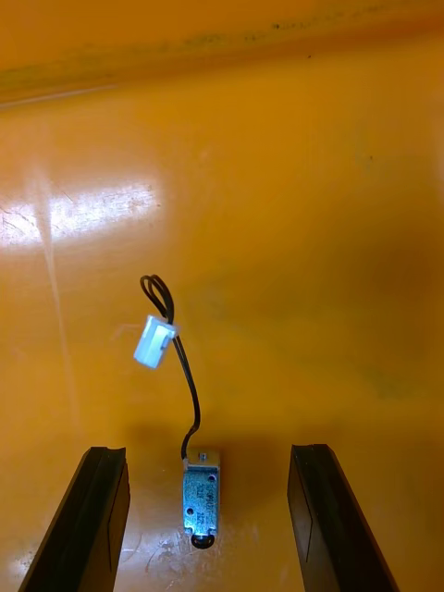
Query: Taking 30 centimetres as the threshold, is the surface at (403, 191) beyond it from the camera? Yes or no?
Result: No
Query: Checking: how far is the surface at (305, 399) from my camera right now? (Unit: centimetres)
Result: 11.2
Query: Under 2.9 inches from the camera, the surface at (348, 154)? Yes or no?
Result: No
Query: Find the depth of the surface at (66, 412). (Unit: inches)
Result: 4.5
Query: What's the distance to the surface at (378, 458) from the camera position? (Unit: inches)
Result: 4.5
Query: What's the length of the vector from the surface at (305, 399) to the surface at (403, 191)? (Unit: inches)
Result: 2.7
